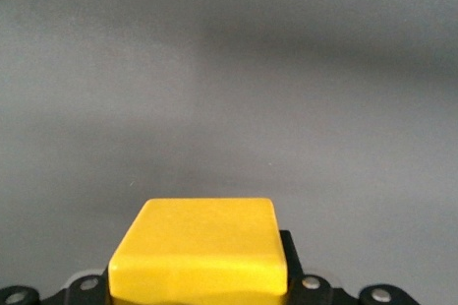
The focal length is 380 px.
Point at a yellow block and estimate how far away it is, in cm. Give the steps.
Pixel: (199, 267)
Endpoints: (109, 276), (286, 276)
Size in the image = 286 - 109 = 177 px
Actual size ~ 5.2 cm
Depth = focal length * actual size / size in the image = 380 * 5.2 / 177 = 11.2 cm
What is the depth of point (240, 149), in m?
0.374
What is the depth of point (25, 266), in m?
0.406
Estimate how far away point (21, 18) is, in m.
0.377
